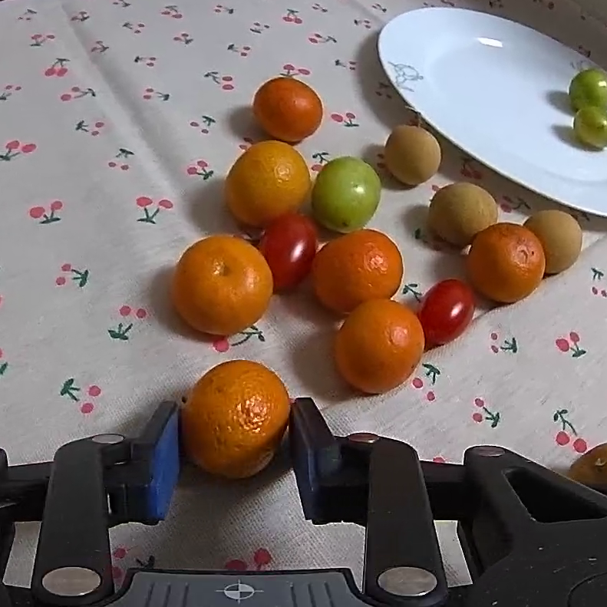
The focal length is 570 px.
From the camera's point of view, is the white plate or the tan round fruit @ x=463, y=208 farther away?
the white plate
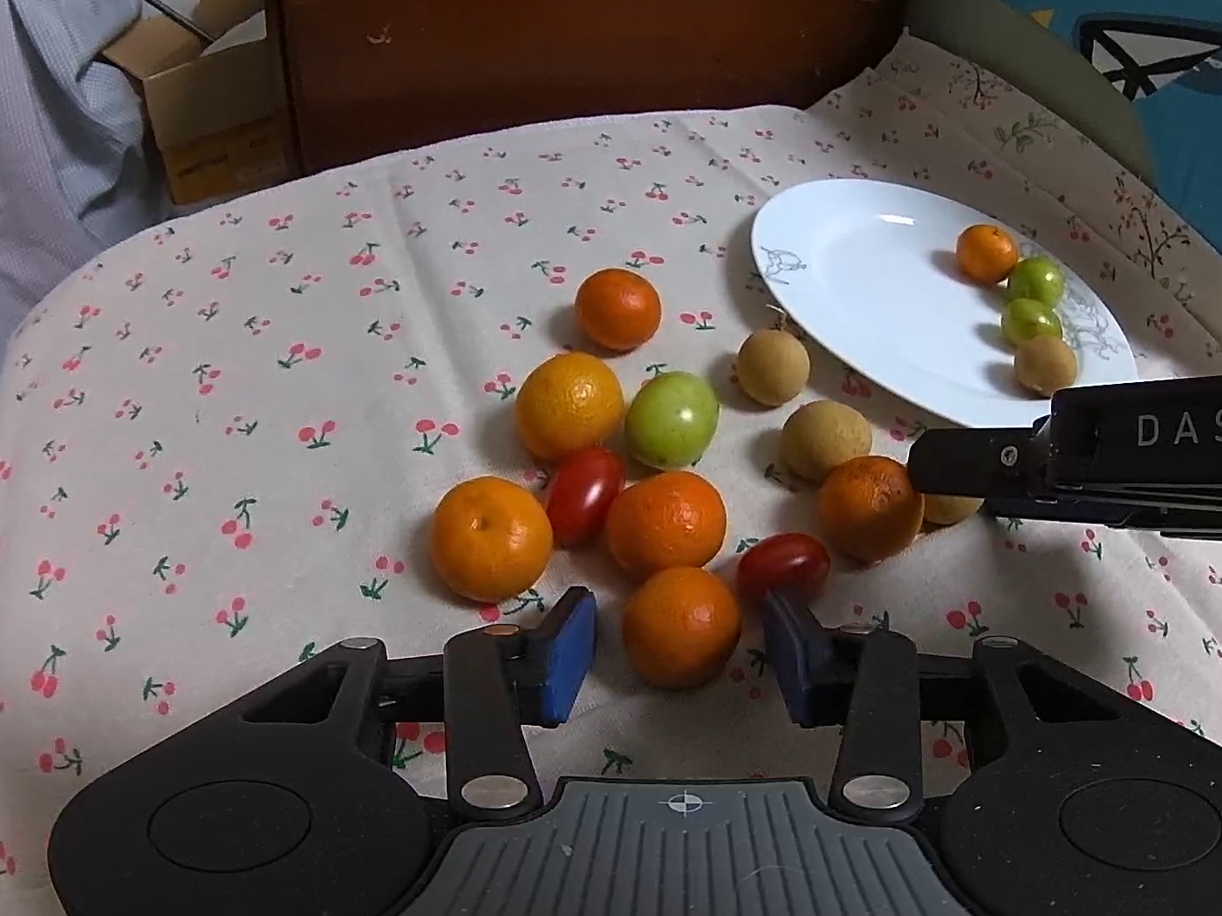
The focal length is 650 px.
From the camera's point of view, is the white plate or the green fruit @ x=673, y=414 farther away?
the white plate
